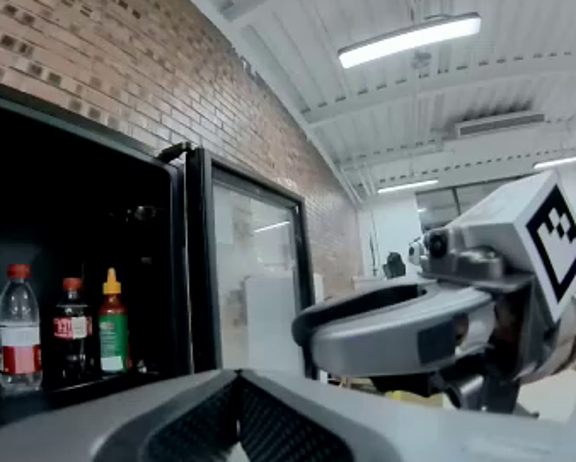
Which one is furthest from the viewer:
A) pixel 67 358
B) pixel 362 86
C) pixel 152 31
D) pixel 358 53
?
pixel 362 86

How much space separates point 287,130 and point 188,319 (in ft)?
7.14

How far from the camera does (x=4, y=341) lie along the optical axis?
18.3 centimetres

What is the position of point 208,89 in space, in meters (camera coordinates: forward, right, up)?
(1.214, -0.381, 0.747)

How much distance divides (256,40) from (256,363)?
2385 mm

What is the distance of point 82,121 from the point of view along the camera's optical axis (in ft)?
0.85

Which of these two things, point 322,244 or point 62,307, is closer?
point 62,307

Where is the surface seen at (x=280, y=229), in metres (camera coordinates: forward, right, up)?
(0.636, -0.018, 0.004)

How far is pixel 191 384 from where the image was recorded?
8.4cm

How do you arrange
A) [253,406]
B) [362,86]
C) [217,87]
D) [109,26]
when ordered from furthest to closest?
[362,86]
[217,87]
[109,26]
[253,406]

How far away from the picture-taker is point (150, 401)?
0.07 m

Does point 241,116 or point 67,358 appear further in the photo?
point 241,116

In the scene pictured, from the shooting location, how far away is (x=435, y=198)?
450.5 centimetres

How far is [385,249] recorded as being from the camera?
4.37m

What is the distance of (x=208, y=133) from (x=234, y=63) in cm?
75.4

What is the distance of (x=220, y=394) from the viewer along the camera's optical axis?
84 millimetres

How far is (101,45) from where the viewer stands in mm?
639

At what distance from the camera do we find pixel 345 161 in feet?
13.56

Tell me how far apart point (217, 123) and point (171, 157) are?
0.94 meters

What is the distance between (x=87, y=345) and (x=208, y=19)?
6.078 ft

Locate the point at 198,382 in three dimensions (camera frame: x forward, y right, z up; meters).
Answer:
(0.086, -0.032, -0.059)

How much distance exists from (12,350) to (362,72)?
3.11m

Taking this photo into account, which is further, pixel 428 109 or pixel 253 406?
pixel 428 109
